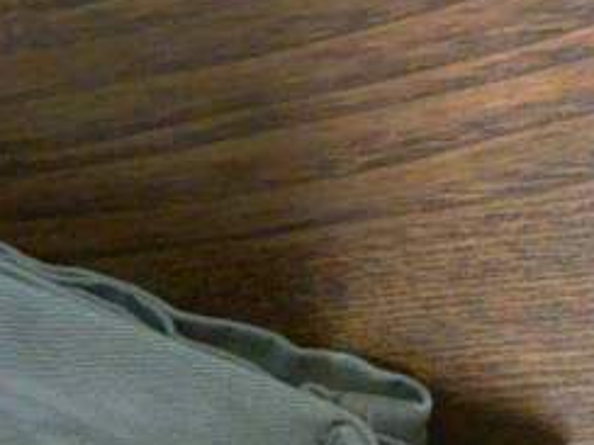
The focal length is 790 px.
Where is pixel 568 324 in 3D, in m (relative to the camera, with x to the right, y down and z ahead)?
(0.036, 0.014, 0.103)

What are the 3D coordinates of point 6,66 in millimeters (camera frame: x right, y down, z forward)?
(-41, -22, 116)

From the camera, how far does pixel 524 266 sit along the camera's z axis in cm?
10.2

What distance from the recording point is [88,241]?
12.0 centimetres

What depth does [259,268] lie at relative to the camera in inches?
4.46

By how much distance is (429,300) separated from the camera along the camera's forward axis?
0.107 meters

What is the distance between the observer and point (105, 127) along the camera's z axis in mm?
114

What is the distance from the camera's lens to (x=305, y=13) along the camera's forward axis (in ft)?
0.331

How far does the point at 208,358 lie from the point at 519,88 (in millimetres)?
57

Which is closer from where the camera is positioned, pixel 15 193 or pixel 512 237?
pixel 512 237

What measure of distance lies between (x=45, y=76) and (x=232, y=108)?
0.092ft

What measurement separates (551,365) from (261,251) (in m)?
0.043

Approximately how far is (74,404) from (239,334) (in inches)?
1.14

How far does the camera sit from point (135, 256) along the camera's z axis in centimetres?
11.9

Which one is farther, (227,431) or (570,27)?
(227,431)

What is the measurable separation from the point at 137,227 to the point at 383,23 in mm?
46

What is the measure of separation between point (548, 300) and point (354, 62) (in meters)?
0.040

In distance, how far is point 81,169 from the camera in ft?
0.384

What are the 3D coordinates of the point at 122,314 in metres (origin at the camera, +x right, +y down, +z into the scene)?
(-0.025, 0.014, 0.118)

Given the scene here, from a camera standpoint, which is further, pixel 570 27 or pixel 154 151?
pixel 154 151

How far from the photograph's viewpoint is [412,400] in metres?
0.110
